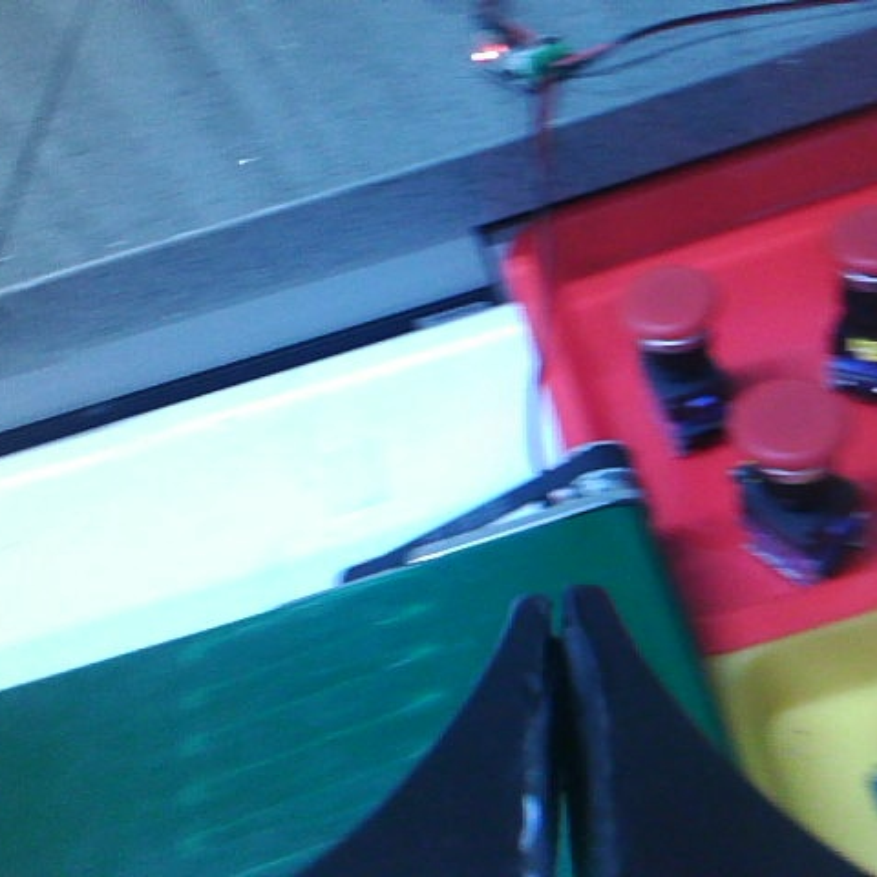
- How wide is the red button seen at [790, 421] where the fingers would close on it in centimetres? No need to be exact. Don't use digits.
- three centimetres
